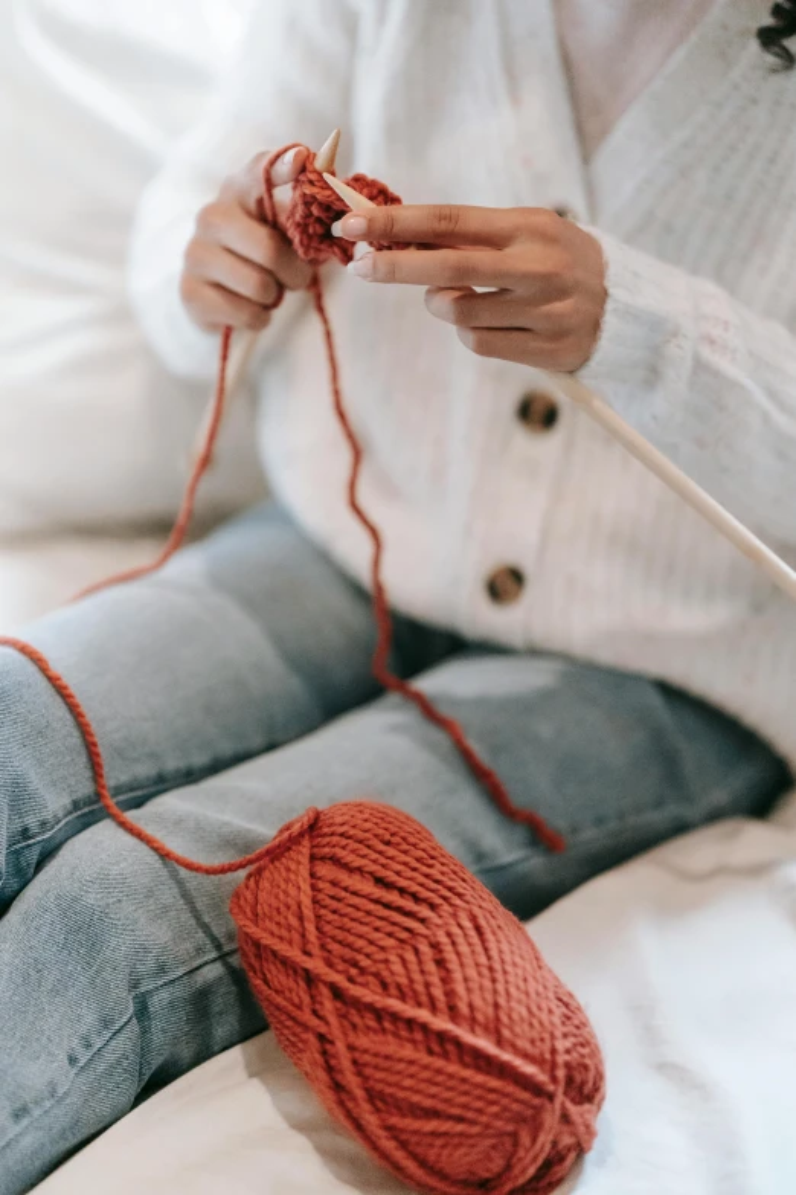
camera range to the wooden knitting needle seen at (x=250, y=339): 71.7 cm.
